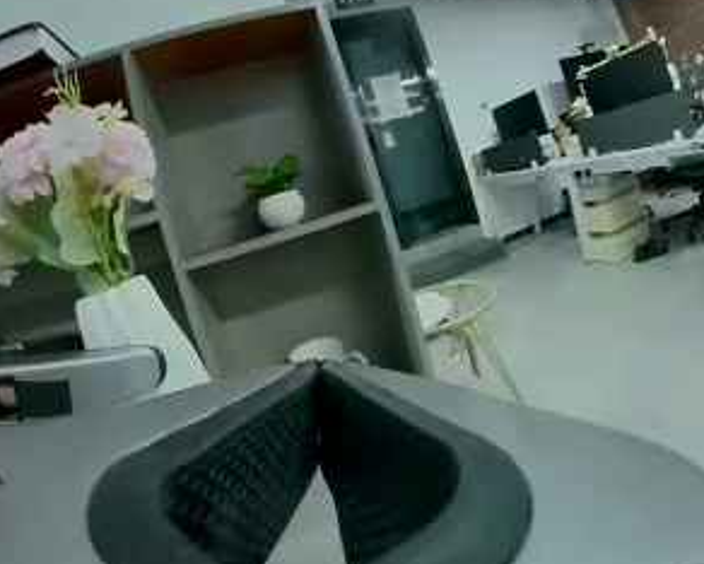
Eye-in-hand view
### the flowers seen at (x=61, y=184) or the surface at (x=442, y=107) nearer to camera
Use a full sentence.
For the flowers seen at (x=61, y=184) versus the surface at (x=442, y=107), closer to the camera is the flowers seen at (x=61, y=184).

### What's the range from the camera to the surface at (x=54, y=355), in m? Use a full sentence.
From the viewpoint of this photo, the surface at (x=54, y=355) is 0.16 m away.

### Guess how far the surface at (x=307, y=350) is from the lens. (in m) Use a full sentence.
Along the camera's viewing axis, the surface at (x=307, y=350) is 0.57 m out.

### What distance is the surface at (x=25, y=403) from the camera at, in m? Use a full sentence.
In this image, the depth of the surface at (x=25, y=403) is roughly 0.15 m.

### Estimate the distance between the camera and the surface at (x=473, y=242). (in m) Use a full sentence.
The distance from the camera to the surface at (x=473, y=242) is 3.51 m.

